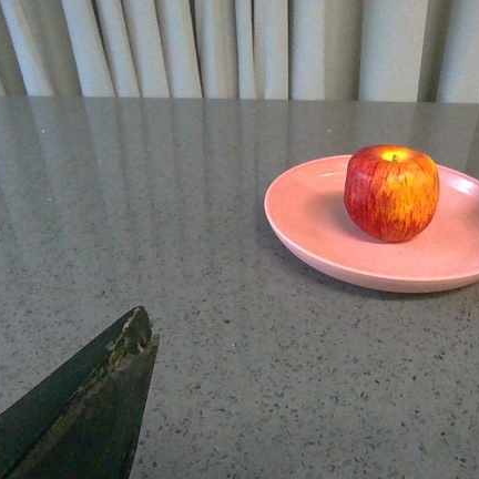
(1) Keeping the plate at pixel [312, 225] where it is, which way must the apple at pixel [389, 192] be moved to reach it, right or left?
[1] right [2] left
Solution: [2]
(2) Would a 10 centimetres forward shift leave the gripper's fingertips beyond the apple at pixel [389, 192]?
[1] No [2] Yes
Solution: [1]
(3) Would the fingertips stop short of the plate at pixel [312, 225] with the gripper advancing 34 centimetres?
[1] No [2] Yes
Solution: [1]
